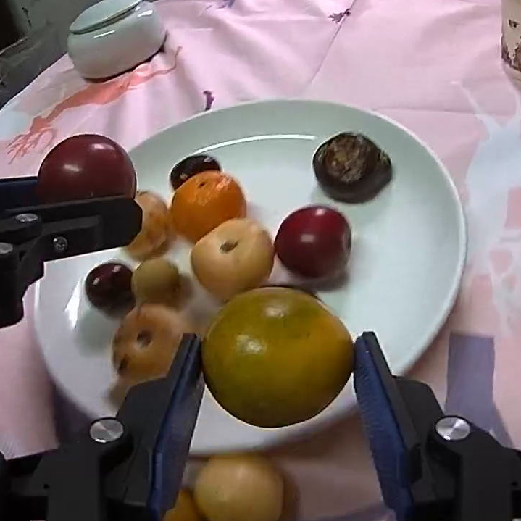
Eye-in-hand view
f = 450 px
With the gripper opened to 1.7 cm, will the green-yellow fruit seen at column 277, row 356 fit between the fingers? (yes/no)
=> no
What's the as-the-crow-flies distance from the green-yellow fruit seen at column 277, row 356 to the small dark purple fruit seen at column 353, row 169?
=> 18.1 cm
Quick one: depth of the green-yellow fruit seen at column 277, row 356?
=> 10.3 cm
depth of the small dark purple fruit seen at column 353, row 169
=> 26.5 cm
